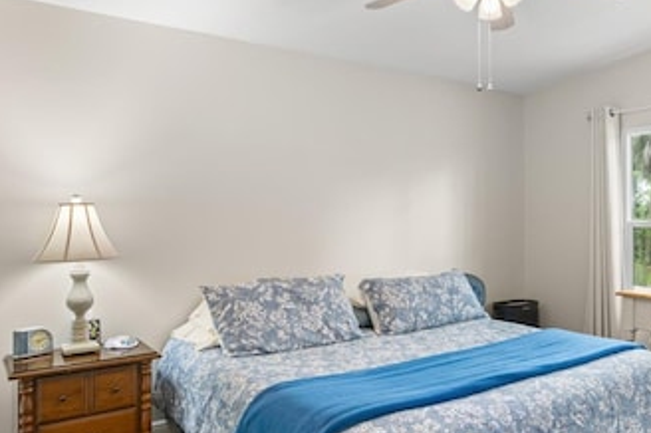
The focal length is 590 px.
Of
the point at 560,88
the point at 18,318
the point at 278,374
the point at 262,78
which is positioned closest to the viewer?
the point at 278,374

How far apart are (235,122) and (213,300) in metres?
1.17

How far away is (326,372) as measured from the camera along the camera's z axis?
2.64 meters

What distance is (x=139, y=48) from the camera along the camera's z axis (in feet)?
11.4

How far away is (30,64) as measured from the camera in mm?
3213

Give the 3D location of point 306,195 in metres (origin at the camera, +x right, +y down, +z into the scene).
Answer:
(-0.10, -0.14, 4.00)

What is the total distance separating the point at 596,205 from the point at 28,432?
12.4ft

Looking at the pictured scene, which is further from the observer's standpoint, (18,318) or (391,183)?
(391,183)

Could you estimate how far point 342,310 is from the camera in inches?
134

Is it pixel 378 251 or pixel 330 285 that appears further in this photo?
pixel 378 251

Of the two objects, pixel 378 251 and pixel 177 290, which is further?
pixel 378 251

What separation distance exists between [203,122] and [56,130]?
77cm

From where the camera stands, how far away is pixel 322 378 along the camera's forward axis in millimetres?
2485

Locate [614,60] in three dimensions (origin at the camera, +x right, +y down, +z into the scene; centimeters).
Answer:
(219, -118, 424)

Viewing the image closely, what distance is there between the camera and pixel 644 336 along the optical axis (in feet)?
12.6

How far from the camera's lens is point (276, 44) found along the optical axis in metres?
3.85

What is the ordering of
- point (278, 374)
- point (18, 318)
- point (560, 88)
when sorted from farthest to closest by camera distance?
point (560, 88)
point (18, 318)
point (278, 374)

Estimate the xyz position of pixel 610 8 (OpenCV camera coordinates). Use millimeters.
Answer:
(1742, -1268, 3414)

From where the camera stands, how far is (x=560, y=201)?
4693mm

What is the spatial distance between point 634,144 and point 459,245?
1.57 meters

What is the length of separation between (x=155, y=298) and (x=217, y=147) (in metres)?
0.95

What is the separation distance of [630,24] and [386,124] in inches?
70.0

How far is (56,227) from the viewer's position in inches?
120
